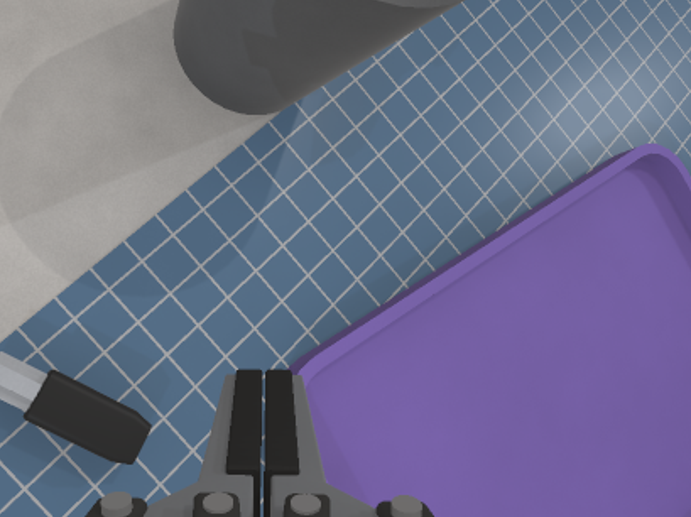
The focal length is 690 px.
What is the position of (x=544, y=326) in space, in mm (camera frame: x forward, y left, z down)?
(288, -80, 27)

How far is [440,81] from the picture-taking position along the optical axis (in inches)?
11.43

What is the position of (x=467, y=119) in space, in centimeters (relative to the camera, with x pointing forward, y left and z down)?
(29.3, -5.1, -5.9)

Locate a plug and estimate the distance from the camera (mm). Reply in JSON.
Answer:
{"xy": [68, 409], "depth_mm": 191}

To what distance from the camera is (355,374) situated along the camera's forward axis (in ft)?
0.806

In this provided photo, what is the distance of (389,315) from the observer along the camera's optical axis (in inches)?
9.63

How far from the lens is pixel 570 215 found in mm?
306

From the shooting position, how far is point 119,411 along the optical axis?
197mm

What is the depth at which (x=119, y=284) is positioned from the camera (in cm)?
21.5

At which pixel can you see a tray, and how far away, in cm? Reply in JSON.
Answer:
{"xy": [570, 399], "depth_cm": 28.8}

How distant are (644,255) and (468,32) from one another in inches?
4.97

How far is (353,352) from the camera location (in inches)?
9.72

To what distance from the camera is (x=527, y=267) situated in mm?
290
